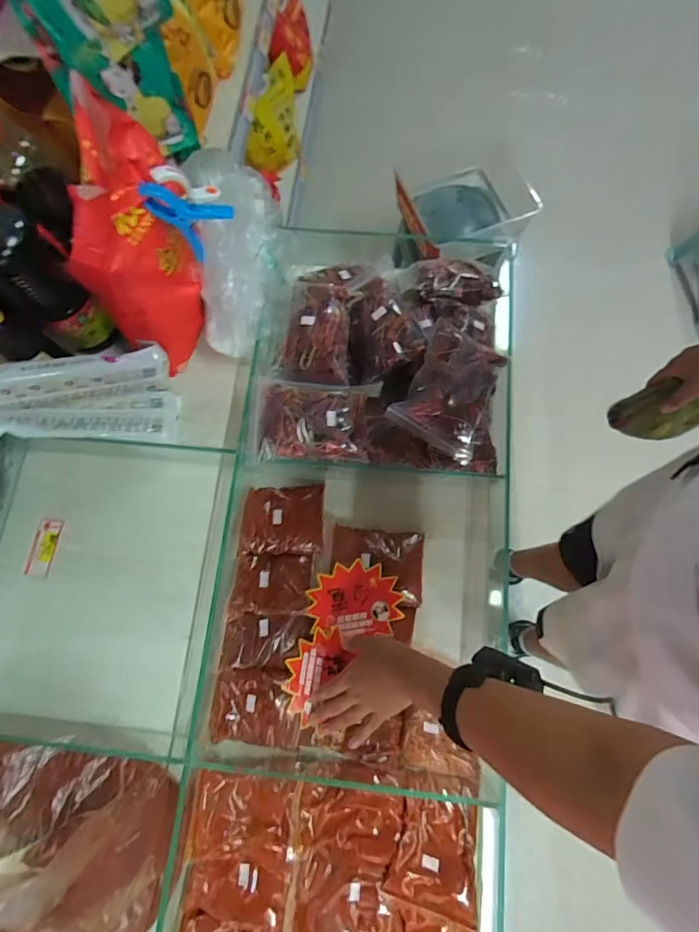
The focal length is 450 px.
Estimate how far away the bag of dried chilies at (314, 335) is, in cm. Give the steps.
Edge pixels: (314, 284), (314, 383)
Physical size: about 15.3 cm
Apparent size = 383 - 284 = 99 px
Distance = focal length * physical size / apparent size = 450 * 15.3 / 99 = 69.5 cm
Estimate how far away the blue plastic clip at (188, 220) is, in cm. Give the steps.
Edge pixels: (141, 183), (203, 263)
Physical size: about 13.7 cm
Apparent size = sqrt((203 - 141)^2 + (263 - 183)^2) = 101 px
Distance = focal length * physical size / apparent size = 450 * 13.7 / 101 = 61.0 cm
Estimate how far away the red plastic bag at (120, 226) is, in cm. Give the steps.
Edge pixels: (75, 74), (174, 375)
Physical size: about 45.9 cm
Apparent size = sqrt((174 - 75)^2 + (375 - 74)^2) = 317 px
Distance = focal length * physical size / apparent size = 450 * 45.9 / 317 = 65.2 cm
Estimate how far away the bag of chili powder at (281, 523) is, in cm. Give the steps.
Edge pixels: (241, 520), (323, 520)
Physical size: about 12.5 cm
Apparent size = 323 - 241 = 82 px
Distance = focal length * physical size / apparent size = 450 * 12.5 / 82 = 68.6 cm
